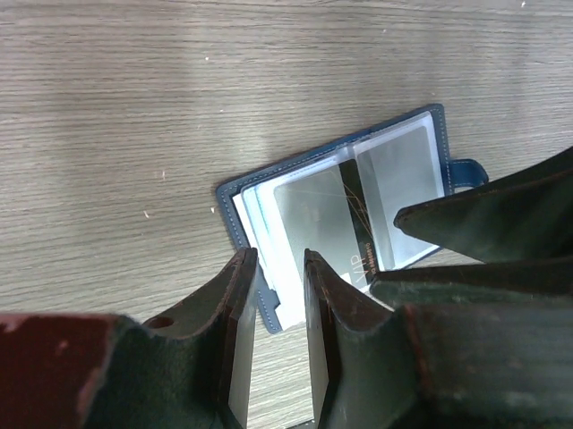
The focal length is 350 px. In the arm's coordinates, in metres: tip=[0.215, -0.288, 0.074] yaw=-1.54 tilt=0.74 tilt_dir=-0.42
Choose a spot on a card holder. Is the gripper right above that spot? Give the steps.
Card holder: pixel (372, 174)
Going straight down, the gripper lands at: (244, 228)
Offset right in the picture ≈ 0.081 m
Offset up in the picture ≈ 0.028 m
Picture right, in the arm's axes = (cos(yaw), sin(yaw)) = (cos(-1.54), sin(-1.54)) = (0.031, -1.000)
Picture up, in the arm's axes = (-sin(yaw), cos(yaw)) = (1.000, 0.031)
Move = offset right × picture right + offset up × picture up = 0.081 × (0.031, -1.000) + 0.028 × (1.000, 0.031) = (0.031, -0.080) m
Goal = tip + move = (0.215, -0.288) + (0.031, -0.080) = (0.246, -0.368) m
Length of the move = √(0.031² + (-0.080)²) = 0.086 m
Lined up (within 0.02 m)? 0.086 ≥ 0.02, so no
